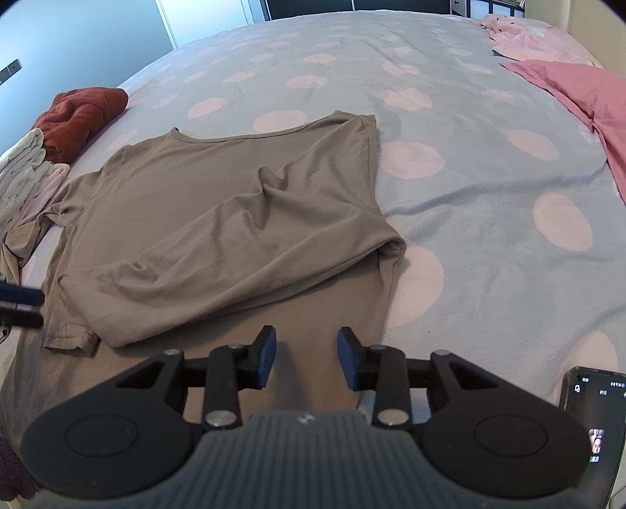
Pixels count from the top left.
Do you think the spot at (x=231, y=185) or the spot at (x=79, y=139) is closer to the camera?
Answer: spot at (x=231, y=185)
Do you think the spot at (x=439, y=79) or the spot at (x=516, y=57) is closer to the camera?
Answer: spot at (x=439, y=79)
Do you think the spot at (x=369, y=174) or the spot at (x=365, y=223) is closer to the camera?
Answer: spot at (x=365, y=223)
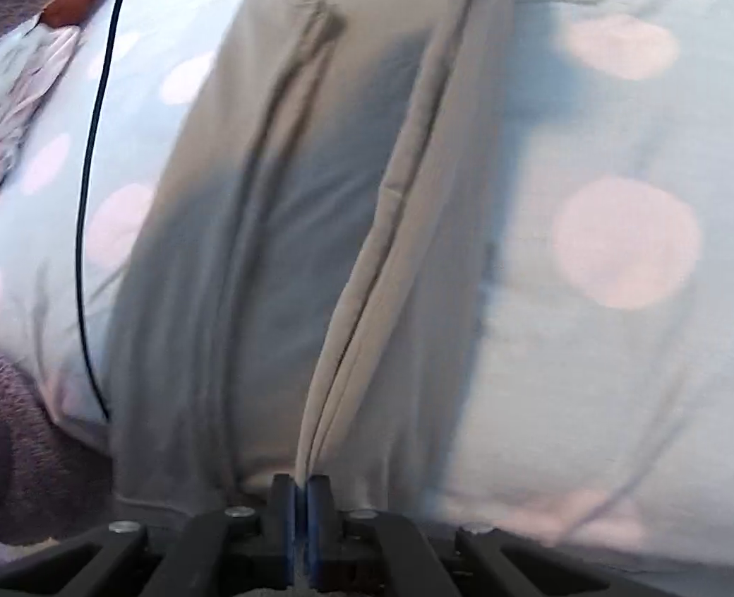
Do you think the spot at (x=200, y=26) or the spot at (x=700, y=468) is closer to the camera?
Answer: spot at (x=700, y=468)
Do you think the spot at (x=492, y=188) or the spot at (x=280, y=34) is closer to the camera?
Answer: spot at (x=492, y=188)
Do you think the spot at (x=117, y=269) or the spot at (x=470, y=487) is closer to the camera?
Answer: spot at (x=470, y=487)
